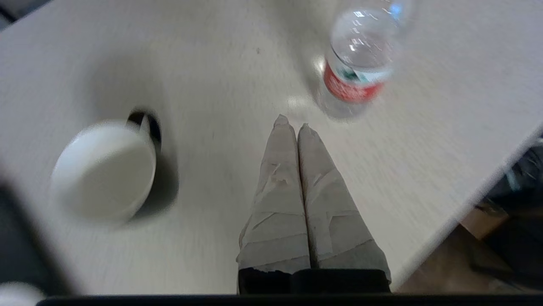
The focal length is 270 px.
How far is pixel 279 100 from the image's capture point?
1.093 feet

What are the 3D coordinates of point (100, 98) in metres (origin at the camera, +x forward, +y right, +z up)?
(0.330, -0.211, 0.067)

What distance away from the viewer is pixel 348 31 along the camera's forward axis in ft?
0.67

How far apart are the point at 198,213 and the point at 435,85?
32.0 cm

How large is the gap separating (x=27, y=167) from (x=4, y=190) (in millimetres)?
35

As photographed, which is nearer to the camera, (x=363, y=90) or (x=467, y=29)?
(x=363, y=90)

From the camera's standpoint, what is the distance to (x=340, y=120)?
32.6cm

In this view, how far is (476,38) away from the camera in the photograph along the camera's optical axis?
34.8 cm

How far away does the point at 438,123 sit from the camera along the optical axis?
12.71 inches

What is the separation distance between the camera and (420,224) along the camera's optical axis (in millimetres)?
296

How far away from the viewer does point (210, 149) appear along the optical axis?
1.047 ft

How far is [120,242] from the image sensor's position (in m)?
0.30

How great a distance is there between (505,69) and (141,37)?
18.16 inches

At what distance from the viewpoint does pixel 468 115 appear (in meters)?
0.32

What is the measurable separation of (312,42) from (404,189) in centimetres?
21.1

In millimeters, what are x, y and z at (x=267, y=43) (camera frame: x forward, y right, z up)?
(351, -8, 141)

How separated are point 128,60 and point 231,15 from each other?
144 mm

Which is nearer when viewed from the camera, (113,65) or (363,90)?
(363,90)

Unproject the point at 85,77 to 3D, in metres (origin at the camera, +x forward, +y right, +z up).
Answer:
(0.335, -0.233, 0.095)

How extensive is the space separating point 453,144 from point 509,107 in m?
0.09
